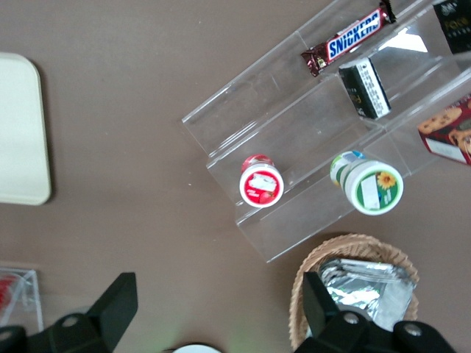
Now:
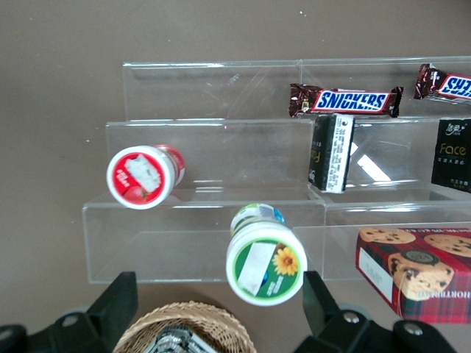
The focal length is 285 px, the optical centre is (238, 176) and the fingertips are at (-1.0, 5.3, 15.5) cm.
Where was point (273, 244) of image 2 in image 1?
[372, 175]
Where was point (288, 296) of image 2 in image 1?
[398, 197]
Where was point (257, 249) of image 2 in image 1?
[365, 184]
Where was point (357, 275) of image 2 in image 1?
[433, 157]
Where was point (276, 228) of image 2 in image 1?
[367, 165]
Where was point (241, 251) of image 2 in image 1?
[356, 191]
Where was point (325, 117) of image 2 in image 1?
[347, 69]
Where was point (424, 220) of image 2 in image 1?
[462, 90]
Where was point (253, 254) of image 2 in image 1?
[364, 188]
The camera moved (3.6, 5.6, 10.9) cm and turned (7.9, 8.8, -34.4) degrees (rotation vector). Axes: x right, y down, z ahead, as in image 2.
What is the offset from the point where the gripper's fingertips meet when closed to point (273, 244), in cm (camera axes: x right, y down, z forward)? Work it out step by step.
In image 1: (372, 175)
Lens distortion: small
Corrected for the turn = (372, 175) rotated by (-7.9, -8.8, 34.4) degrees = (294, 273)
Shift in y = 273 − 244 = 29 px
Pixels from centre = 273 − 176 = 97 px
Depth = (focal length × move down − pixels from centre × move ahead) / shift = (285 × 5.6 − 97 × 10.9) / 29 = (1596 − 1057.3) / 29 = 538.7 / 29 = 18.6 cm
Right of the camera = (x − centre x) × depth / focal length = (273 − 238) × 18.6 / 285 = 2.3 cm
Down from the camera = (y − centre y) × depth / focal length = (244 − 176) × 18.6 / 285 = 4.4 cm
Offset = (right, down, depth) − fingertips = (2.3, 4.4, 18.6) − (-1.0, 5.3, 15.5) = (3.3, -0.9, 3.1) cm
Would closing now pinch that exact spot? no
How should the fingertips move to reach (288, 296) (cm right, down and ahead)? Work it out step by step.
In image 1: (398, 197)
Lens distortion: small, but the shift is too small to rely on once the turn is undone
Estimated depth ≈ 19.2 cm
Right of the camera = (x − centre x) × depth / focal length = (288 − 238) × 19.2 / 285 = 3.4 cm
Down from the camera = (y − centre y) × depth / focal length = (296 − 176) × 19.2 / 285 = 8.1 cm
Offset = (right, down, depth) − fingertips = (3.4, 8.1, 19.2) − (-1.0, 5.3, 15.5) = (4.4, 2.8, 3.7) cm
Would closing now pinch that exact spot? no
